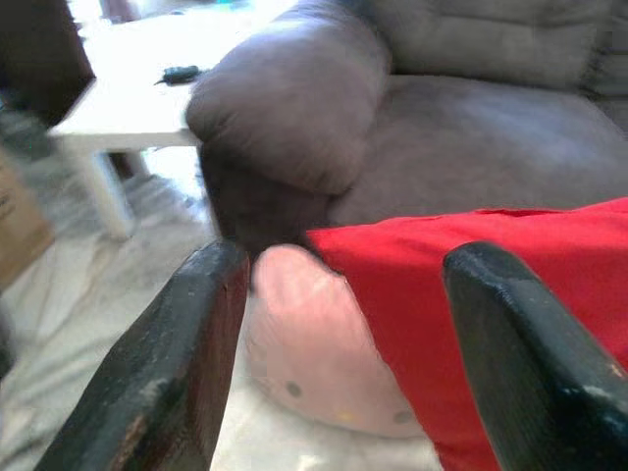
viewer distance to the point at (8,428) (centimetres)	76.2
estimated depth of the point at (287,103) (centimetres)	54.6
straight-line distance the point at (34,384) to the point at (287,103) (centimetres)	78.8
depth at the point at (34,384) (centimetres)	81.9
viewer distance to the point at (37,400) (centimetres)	79.7
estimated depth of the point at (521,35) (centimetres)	86.6
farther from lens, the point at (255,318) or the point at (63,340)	point at (63,340)
